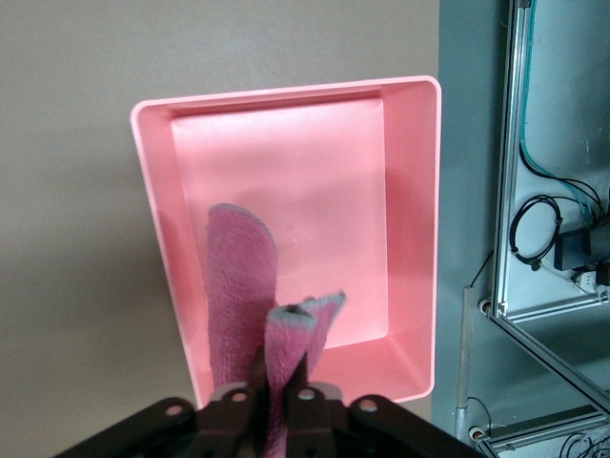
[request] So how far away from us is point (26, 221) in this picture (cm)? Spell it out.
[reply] Thirty-six centimetres.
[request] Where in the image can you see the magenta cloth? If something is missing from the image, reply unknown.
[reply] (238, 277)
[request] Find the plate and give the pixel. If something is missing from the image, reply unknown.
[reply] unknown
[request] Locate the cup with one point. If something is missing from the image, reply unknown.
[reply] unknown
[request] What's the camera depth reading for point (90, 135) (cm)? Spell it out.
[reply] Thirty-five centimetres.
